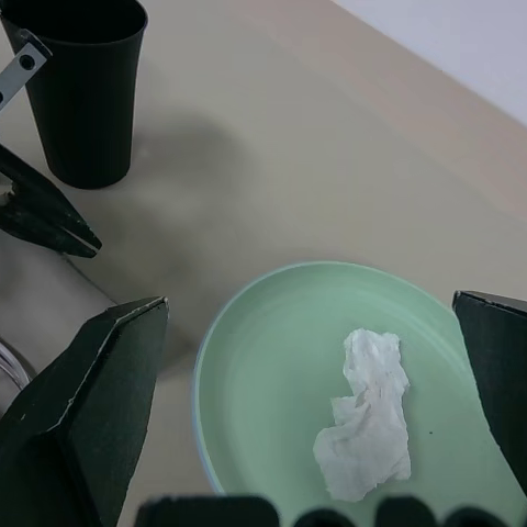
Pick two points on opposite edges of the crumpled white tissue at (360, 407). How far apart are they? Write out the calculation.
True size ≈ 9.6 cm
Opposite edges: (359, 328), (362, 498)
Apparent size = √((362 − 359)² + (498 − 328)²) = 170 px
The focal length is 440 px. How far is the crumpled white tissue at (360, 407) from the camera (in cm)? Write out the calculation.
Depth = focal length × true size ÷ apparent size = 440 × 9.6 ÷ 170 = 24.8 cm
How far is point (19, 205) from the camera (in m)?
0.207
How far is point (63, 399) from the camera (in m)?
0.061
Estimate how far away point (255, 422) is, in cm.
22.7
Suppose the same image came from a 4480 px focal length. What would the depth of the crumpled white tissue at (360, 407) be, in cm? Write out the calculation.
Depth = focal length × true size ÷ apparent size = 4480 × 9.6 ÷ 170 = 253.0 cm
